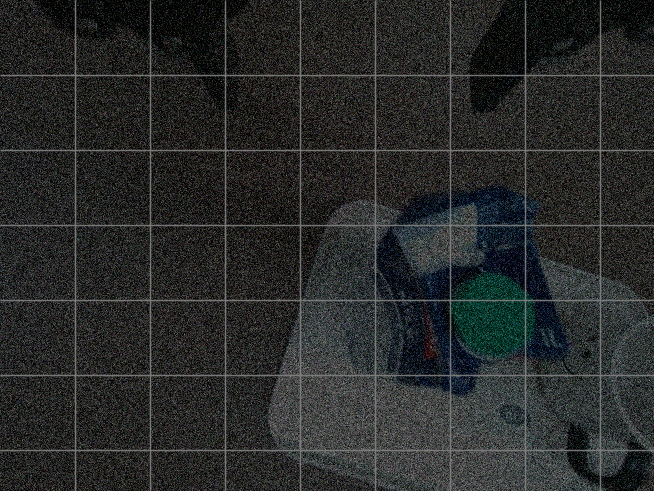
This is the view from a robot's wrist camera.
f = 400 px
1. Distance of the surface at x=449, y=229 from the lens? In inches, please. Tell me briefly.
Roughly 6.3in.
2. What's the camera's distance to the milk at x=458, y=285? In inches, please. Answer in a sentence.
The depth is 6.2in.
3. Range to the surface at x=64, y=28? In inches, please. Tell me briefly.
3.8in.
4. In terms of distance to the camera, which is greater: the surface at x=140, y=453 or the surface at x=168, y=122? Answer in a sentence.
The surface at x=168, y=122 is deeper.
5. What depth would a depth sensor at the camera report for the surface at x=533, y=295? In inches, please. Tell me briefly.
Somewhere near 6.3in.
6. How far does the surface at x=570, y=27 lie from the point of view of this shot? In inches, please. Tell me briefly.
3.8in, roughly.
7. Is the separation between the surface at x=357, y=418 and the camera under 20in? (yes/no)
Yes
